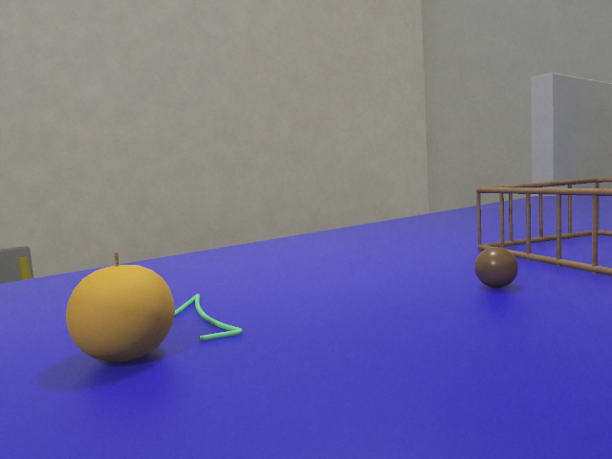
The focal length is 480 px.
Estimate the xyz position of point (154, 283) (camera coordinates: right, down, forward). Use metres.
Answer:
(-0.105, 0.037, 0.331)

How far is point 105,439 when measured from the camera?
0.235 metres

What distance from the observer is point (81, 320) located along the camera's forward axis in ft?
1.014

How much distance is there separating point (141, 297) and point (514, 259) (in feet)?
1.108

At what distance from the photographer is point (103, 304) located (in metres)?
0.308

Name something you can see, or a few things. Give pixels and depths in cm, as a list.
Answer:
- ball (496, 267): 45.0 cm

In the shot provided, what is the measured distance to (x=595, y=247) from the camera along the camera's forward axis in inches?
19.47

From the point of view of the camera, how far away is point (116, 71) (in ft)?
8.242

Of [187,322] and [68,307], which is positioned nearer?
[68,307]

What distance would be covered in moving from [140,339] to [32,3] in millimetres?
2548

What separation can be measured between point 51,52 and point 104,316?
2.475m

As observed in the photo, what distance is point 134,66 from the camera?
2568 mm

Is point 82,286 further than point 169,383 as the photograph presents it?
Yes

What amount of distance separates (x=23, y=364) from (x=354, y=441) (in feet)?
0.842

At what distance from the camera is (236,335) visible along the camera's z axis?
376 mm

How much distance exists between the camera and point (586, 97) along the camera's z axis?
1.681 metres

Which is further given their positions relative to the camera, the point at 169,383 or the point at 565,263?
the point at 565,263

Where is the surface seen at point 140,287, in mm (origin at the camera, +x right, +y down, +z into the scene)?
(-111, 39, 321)
